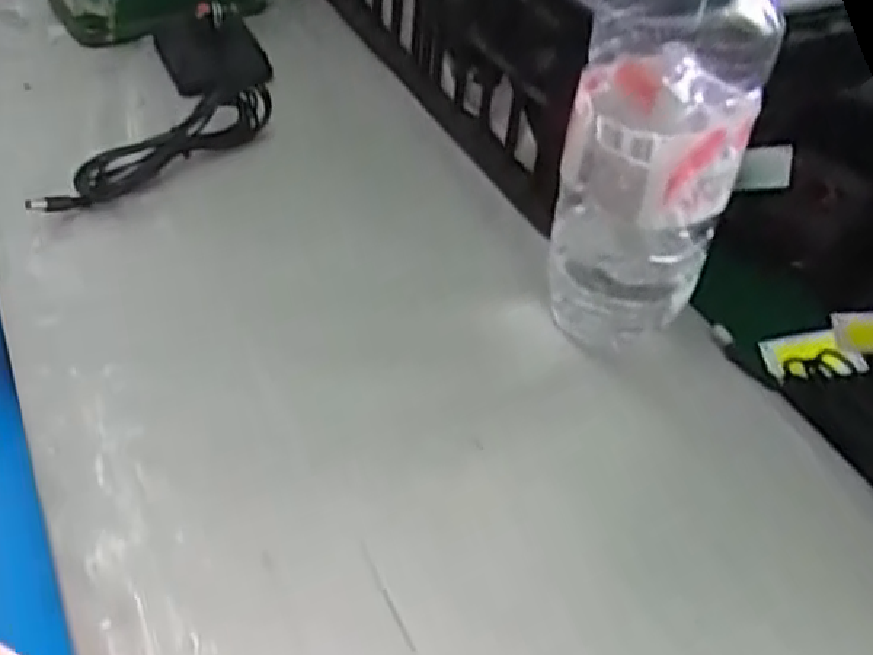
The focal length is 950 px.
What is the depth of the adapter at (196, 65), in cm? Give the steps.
Edge pixels: (25, 205), (273, 74)
Physical size ≈ 17.8 cm
Apparent size = √((273 − 25)² + (205 − 74)²) = 280 px
Distance from the camera = focal length × physical size ÷ apparent size = 950 × 17.8 ÷ 280 = 60.4 cm
